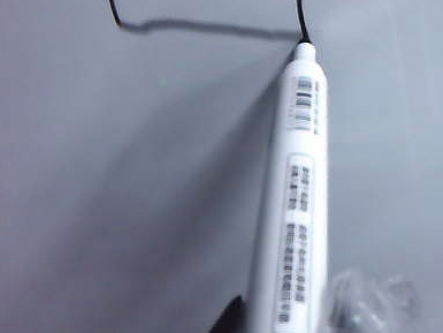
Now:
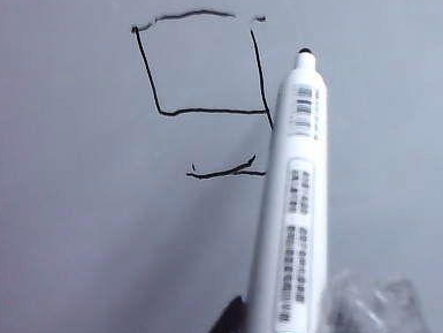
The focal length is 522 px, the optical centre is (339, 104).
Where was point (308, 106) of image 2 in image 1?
moved
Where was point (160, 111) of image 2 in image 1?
[119, 21]
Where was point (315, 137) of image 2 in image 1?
moved
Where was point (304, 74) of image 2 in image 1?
moved
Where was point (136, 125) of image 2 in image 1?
[82, 42]
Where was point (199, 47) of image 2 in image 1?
out of view
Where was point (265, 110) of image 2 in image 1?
[300, 32]
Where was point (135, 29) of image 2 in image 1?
out of view
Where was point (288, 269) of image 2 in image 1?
moved
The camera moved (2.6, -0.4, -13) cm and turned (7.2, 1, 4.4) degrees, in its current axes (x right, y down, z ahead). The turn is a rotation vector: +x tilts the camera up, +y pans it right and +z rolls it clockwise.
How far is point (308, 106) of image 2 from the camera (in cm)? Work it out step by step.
Match in image 1: it moved, so can't triangulate
Estimated depth ≈ 13.8 cm
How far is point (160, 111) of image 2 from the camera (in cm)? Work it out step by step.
Match in image 1: (119, 21)
Lens distortion: small
Without the rotation = (119, 21) rotated by (-7.2, -1, -4.4) degrees = (107, 104)
Disparity in x = 107 - 160 = -53 px
Pixels from centre = 107 - 339 = -232 px
Depth = (focal length × move right - pixels from centre × move ahead) / disparity = (522 × 2.6 - (-232) × (-13)) / (-53) = (1357.2 - 3016) / (-53) = -1658.8 / (-53) = 31.3 cm
